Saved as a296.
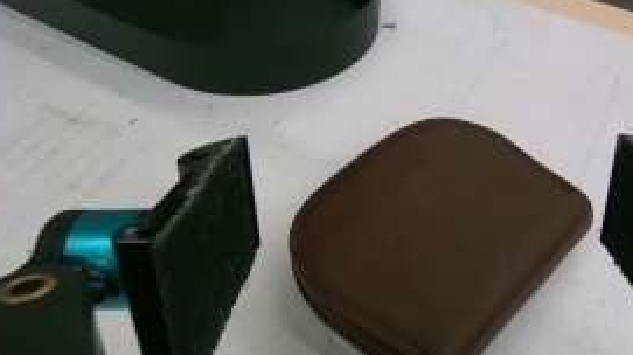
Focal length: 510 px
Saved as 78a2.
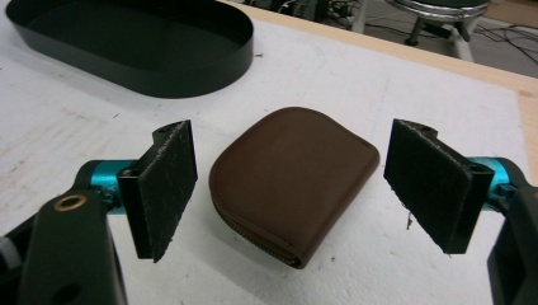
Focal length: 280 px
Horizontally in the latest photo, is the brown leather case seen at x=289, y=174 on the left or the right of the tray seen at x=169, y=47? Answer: right
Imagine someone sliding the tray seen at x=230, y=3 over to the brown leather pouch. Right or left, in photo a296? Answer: right
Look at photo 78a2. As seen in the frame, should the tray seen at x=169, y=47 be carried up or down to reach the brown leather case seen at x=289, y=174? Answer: down
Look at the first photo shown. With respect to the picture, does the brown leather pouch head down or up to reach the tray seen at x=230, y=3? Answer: up
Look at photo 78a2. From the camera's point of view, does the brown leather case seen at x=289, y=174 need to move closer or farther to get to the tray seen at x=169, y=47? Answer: farther
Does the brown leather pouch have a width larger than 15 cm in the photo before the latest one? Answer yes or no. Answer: No.
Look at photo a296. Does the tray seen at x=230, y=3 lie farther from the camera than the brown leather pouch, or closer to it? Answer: farther
